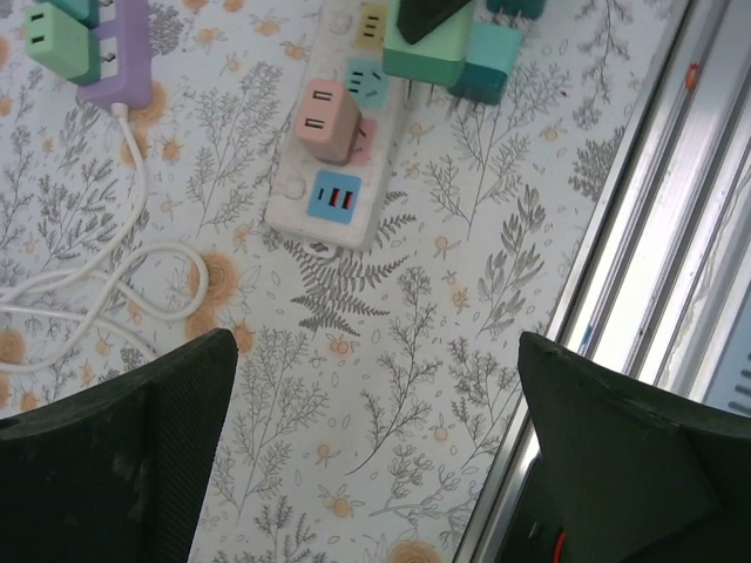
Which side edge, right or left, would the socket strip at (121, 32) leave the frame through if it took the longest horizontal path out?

right

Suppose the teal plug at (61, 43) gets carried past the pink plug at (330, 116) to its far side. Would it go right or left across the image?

right

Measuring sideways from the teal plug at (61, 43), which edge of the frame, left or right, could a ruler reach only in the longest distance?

right

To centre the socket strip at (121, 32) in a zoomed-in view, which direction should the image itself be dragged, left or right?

right

